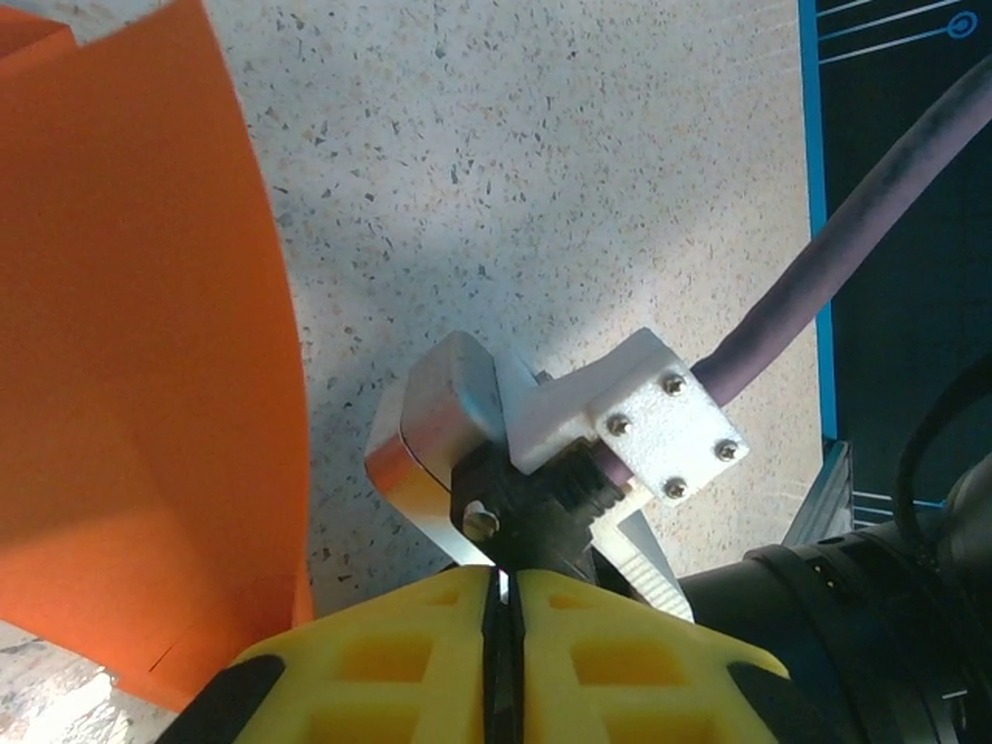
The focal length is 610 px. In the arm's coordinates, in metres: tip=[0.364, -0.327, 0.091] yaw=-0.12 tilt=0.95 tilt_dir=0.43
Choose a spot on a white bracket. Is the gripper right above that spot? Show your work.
White bracket: at (651, 419)
Spot straight below the gripper: (255, 506)
Error right in the picture ≈ 0.007 m
Error up in the picture ≈ 0.027 m
Picture right, in the arm's axes = (cos(yaw), sin(yaw)) = (cos(-0.12), sin(-0.12)) = (0.993, -0.120)
Picture up, in the arm's axes = (-sin(yaw), cos(yaw)) = (0.120, 0.993)
Move = error right × picture right + error up × picture up = 0.007 × (0.993, -0.120) + 0.027 × (0.120, 0.993) = (0.010, 0.026) m
Target = tip + move = (0.364, -0.327) + (0.010, 0.026) = (0.374, -0.301) m
Length of the move = √(0.010² + 0.026²) = 0.028 m
Lined up (within 0.02 m)? 0.028 ≥ 0.02, so no
